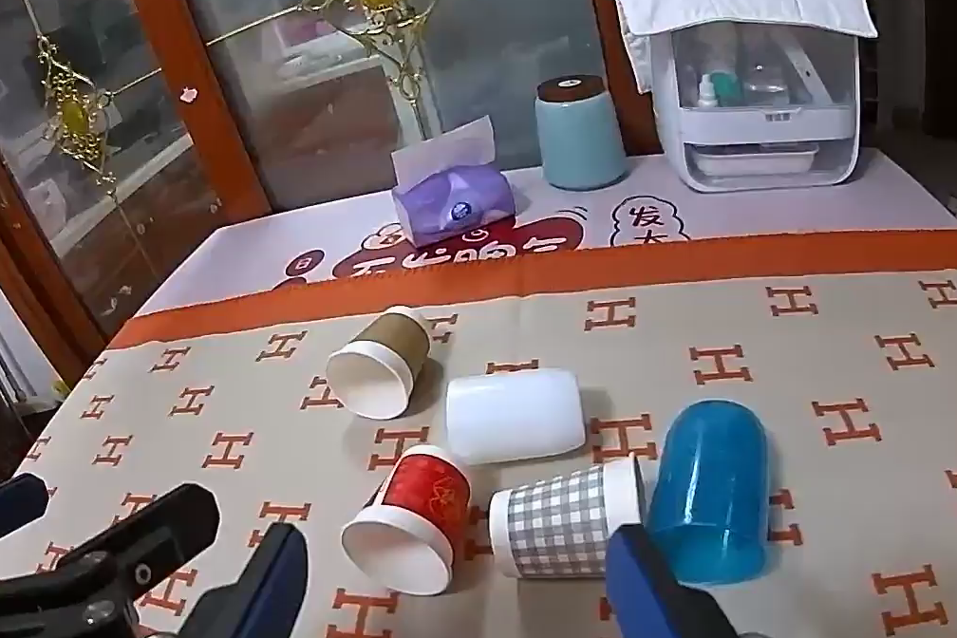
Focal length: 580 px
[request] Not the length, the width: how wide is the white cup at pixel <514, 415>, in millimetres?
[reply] About 59 mm.
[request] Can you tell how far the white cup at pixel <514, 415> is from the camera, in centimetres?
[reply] Estimated at 38.9 cm.
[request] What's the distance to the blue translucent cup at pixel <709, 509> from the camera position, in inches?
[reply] Around 11.0 in.
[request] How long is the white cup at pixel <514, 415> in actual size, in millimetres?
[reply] It's about 92 mm long.
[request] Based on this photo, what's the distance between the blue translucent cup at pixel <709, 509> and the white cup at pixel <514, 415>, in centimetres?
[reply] I'd say 15.1 cm.
